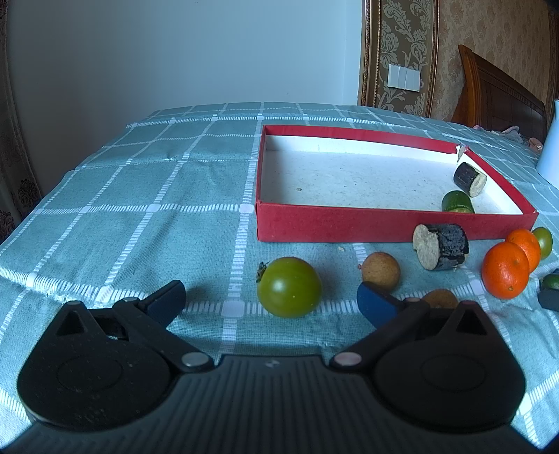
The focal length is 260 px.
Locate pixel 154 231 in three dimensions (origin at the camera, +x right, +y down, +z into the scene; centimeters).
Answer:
(-9.9, 0.9, 20.4)

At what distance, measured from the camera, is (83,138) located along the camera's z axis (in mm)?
691

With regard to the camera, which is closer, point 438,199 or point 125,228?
point 125,228

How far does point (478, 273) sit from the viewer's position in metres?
0.158

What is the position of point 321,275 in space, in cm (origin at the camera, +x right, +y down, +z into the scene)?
(3.3, 3.6, 16.9)

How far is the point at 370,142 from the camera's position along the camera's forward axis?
32.5cm

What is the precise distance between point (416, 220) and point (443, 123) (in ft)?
2.127

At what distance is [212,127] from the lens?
0.431 metres

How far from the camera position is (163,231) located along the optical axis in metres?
0.203

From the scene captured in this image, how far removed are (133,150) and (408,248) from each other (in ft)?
1.306

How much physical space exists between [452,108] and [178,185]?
134.4 centimetres

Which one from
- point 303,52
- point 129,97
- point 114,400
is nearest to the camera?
point 114,400

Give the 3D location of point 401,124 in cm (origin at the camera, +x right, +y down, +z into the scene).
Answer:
(29.3, -21.6, 50.8)

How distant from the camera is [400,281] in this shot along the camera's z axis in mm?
161

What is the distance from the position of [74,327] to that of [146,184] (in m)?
0.225

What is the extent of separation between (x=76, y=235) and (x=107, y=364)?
0.205m

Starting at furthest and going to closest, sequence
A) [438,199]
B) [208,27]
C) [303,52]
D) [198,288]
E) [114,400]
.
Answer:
[303,52] > [208,27] > [438,199] > [198,288] > [114,400]

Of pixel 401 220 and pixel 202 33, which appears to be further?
pixel 202 33

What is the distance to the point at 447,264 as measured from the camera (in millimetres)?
153

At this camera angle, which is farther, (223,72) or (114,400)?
(223,72)

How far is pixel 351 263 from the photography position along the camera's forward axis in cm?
17.8

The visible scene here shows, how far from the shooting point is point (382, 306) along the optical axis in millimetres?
107

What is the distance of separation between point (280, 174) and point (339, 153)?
0.333 ft
